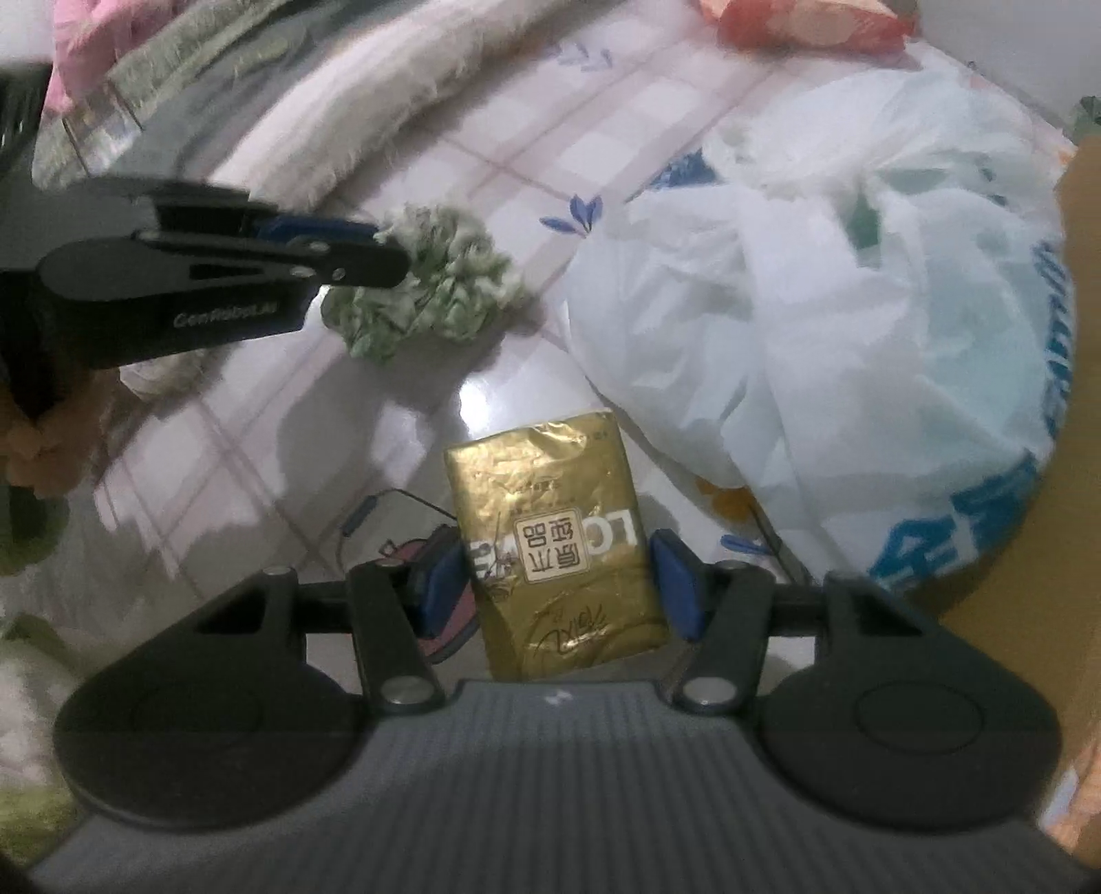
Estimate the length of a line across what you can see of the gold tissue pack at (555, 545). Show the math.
Real size ≈ 6.3 cm
Edges: (528, 427), (583, 667)
Apparent size = sqrt((583 - 528)^2 + (667 - 427)^2) = 246 px
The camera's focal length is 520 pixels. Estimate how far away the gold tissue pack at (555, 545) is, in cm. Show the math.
Depth = focal length * real size / apparent size = 520 * 6.3 / 246 = 13.3 cm
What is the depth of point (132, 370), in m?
0.214
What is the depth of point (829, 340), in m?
0.112
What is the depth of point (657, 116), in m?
0.284
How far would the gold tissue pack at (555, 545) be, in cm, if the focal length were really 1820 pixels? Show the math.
Depth = focal length * real size / apparent size = 1820 * 6.3 / 246 = 46.6 cm
